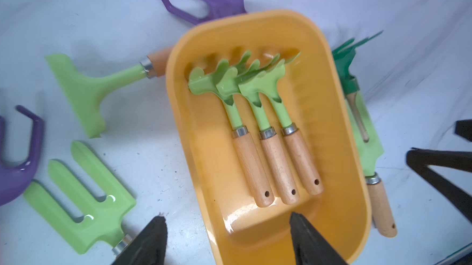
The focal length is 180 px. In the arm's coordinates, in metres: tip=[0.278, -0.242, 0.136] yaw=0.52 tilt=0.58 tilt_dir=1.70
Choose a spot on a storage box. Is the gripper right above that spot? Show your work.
Storage box: pixel (208, 153)
Spot straight below the gripper: (204, 187)
Gap right in the picture ≈ 0.013 m
Gap up in the picture ≈ 0.020 m
Picture right, in the arm's axes = (cos(yaw), sin(yaw)) = (cos(0.52), sin(0.52)) = (0.868, 0.497)
Picture up, in the arm's axes = (-sin(yaw), cos(yaw)) = (-0.497, 0.868)
Move = gap right × picture right + gap up × picture up = 0.013 × (0.868, 0.497) + 0.020 × (-0.497, 0.868) = (0.001, 0.024) m
New position = tip + move = (0.278, -0.242) + (0.001, 0.024) = (0.279, -0.218) m
Distance to move = √(0.001² + 0.024²) = 0.024 m
Lined up (within 0.02 m)? 0.024 ≥ 0.02, so no
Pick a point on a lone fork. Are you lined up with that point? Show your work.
Lone fork: pixel (83, 195)
Spot straight below the gripper: (204, 187)
Gap right in the picture ≈ -0.115 m
Gap up in the picture ≈ -0.016 m
Picture right, in the arm's axes = (cos(yaw), sin(yaw)) = (cos(0.52), sin(0.52)) = (0.868, 0.497)
Picture up, in the arm's axes = (-sin(yaw), cos(yaw)) = (-0.497, 0.868)
Move = gap right × picture right + gap up × picture up = -0.115 × (0.868, 0.497) + (-0.016) × (-0.497, 0.868) = (-0.092, -0.071) m
New position = tip + move = (0.278, -0.242) + (-0.092, -0.071) = (0.186, -0.313) m
Distance to move = √((-0.092)² + (-0.071)²) = 0.116 m
Lined up (within 0.02 m)? 0.116 ≥ 0.02, so no
